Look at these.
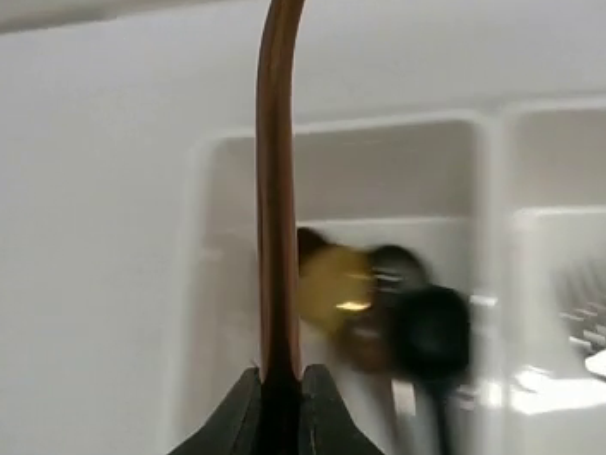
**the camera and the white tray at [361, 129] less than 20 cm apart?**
no

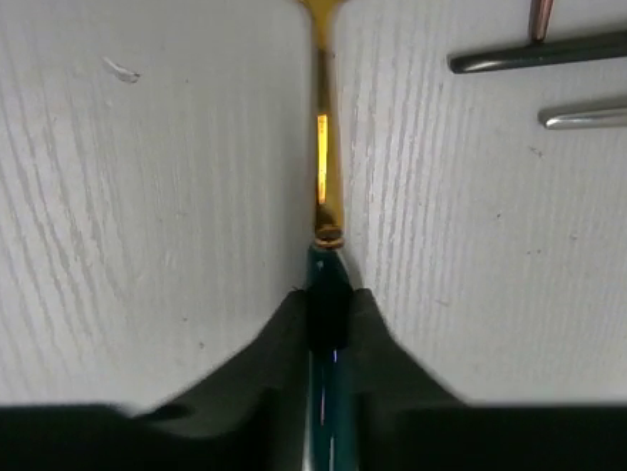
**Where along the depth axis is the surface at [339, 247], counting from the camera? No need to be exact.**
15 cm

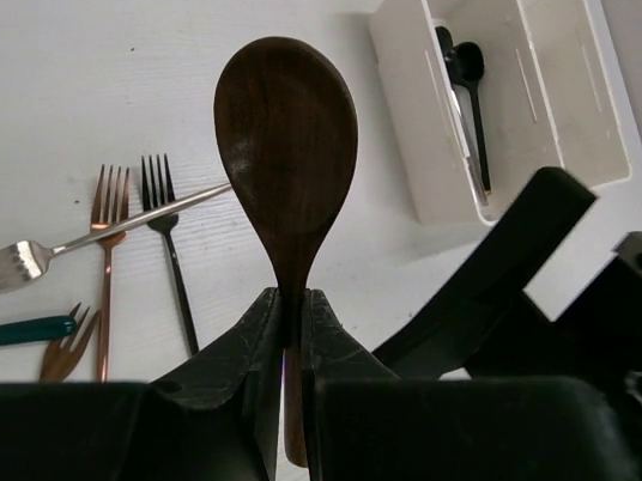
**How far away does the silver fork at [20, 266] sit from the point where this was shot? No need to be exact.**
32 cm

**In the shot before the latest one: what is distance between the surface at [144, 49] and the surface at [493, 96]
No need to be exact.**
8 cm

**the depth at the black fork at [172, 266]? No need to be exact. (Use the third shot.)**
37 cm

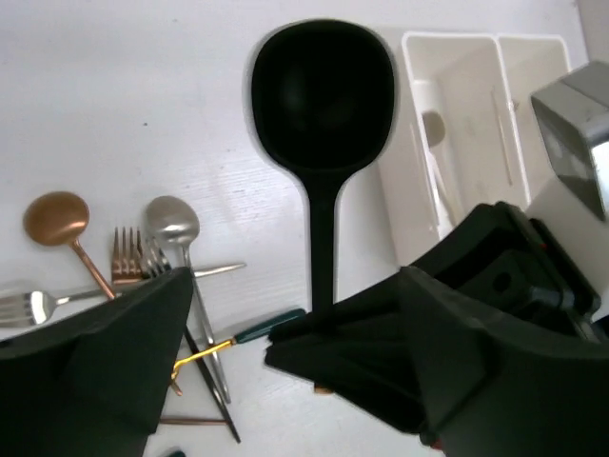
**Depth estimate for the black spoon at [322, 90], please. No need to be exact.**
12 cm

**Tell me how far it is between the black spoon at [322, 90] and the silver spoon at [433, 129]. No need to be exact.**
41 cm

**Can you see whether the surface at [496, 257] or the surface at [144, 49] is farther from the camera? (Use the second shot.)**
the surface at [496, 257]

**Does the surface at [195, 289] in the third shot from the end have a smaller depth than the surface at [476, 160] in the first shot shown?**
yes

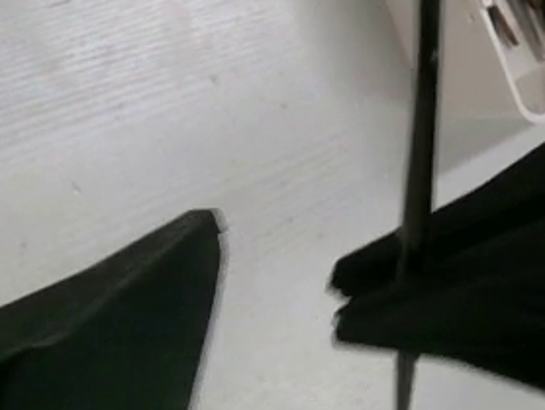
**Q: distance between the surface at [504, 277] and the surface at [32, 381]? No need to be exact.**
11 cm

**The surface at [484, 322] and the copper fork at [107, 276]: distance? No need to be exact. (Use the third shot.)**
28 cm

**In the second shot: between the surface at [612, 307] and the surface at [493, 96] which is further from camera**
the surface at [612, 307]

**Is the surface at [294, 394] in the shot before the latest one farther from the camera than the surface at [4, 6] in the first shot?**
no

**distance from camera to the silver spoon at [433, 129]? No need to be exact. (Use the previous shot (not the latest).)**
49 cm

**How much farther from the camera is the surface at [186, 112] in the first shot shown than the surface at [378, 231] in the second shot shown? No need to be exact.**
31 cm

